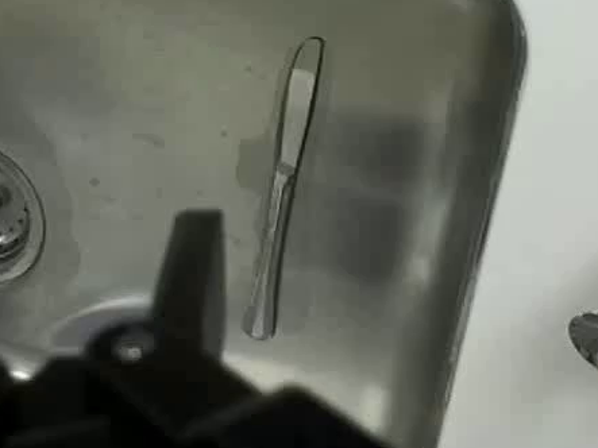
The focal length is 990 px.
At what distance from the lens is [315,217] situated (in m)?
0.658

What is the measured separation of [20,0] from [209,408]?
593mm

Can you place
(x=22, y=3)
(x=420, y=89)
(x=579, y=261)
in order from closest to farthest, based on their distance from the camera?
(x=579, y=261), (x=420, y=89), (x=22, y=3)

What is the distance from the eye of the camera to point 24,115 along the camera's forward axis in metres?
0.687

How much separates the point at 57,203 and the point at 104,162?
0.179 ft

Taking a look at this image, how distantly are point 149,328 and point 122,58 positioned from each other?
549 mm

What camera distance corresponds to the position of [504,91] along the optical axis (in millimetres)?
481

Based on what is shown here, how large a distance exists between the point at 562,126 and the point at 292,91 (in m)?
0.222

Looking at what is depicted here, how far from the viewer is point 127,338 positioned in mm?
117

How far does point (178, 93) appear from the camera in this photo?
0.644m

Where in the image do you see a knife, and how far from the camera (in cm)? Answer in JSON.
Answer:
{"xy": [284, 189], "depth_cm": 65.5}

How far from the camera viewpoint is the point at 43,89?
67.3cm

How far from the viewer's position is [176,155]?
667 mm

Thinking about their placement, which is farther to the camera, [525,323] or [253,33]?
[253,33]

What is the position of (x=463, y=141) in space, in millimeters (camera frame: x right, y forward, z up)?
(98, 589, 50)

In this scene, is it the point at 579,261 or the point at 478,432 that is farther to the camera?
the point at 478,432

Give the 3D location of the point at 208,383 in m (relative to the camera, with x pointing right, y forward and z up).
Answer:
(-0.010, 0.109, -0.017)

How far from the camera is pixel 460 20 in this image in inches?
22.17
